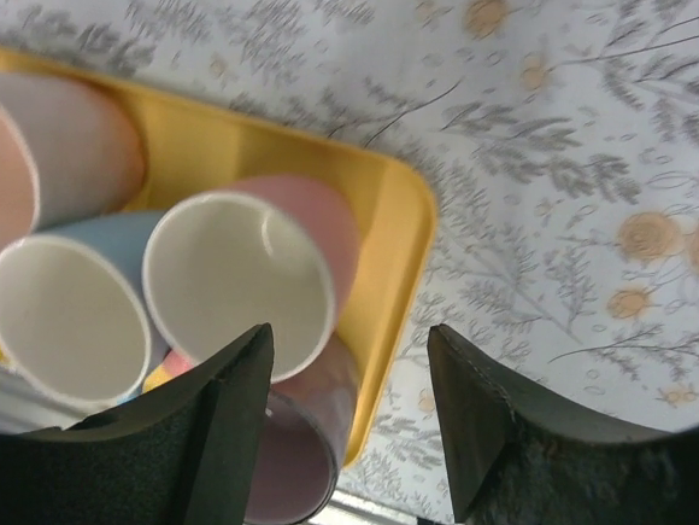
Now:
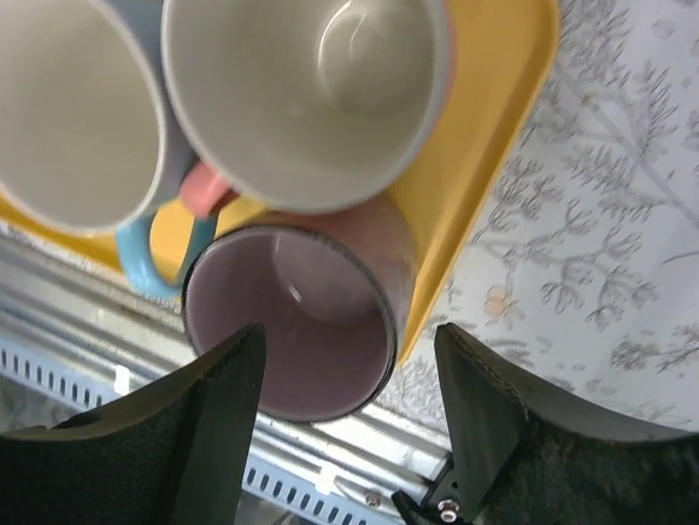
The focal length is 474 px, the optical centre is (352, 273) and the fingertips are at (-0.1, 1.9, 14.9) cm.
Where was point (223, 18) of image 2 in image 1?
[185, 245]
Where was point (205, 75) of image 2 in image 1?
[174, 288]
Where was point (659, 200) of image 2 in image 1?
[537, 316]
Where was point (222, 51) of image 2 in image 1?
[186, 266]
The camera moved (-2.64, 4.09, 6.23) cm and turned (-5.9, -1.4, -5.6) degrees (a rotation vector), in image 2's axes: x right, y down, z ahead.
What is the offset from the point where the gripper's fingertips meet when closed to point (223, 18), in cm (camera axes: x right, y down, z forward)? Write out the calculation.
In image 1: (185, 245)
Lens distortion: small
Corrected for the turn = (185, 245) rotated by (5.9, 1.4, 5.6) degrees = (202, 180)
Shift in y = 180 - 18 = 162 px
Pixels from centre = 180 - 273 = -93 px
Depth = (focal length * move down - pixels from centre * move ahead) / shift = (474 * 4.09 - (-93) * 6.23) / 162 = (1938.66 - (-579.39)) / 162 = 2518.05 / 162 = 15.5 cm
Right of the camera = (x - centre x) * depth / focal length = (223 - 352) * 15.5 / 474 = -4.2 cm
Down from the camera = (y - centre y) * depth / focal length = (18 - 273) * 15.5 / 474 = -8.3 cm
From the fingertips = (right, down, depth) - fingertips = (-4.2, -8.3, 15.5) - (-0.1, 1.9, 14.9) = (-4.1, -10.2, 0.6) cm
Is that point where the fingertips would close? no
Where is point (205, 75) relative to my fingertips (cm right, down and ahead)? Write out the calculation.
In image 1: (174, 288)
Lens distortion: small
Corrected for the turn = (174, 288) rotated by (5.9, 1.4, 5.6) degrees = (188, 222)
Shift in y = 222 - 75 = 147 px
Pixels from centre = 222 - 273 = -51 px
Depth = (focal length * move down - pixels from centre * move ahead) / shift = (474 * 4.09 - (-51) * 6.23) / 147 = (1938.66 - (-317.73)) / 147 = 2256.39 / 147 = 15.3 cm
Right of the camera = (x - centre x) * depth / focal length = (205 - 352) * 15.3 / 474 = -4.7 cm
Down from the camera = (y - centre y) * depth / focal length = (75 - 273) * 15.3 / 474 = -6.4 cm
From the fingertips = (right, down, depth) - fingertips = (-4.7, -6.4, 15.3) - (-0.1, 1.9, 14.9) = (-4.6, -8.3, 0.4) cm
Is that point where the fingertips would close? no
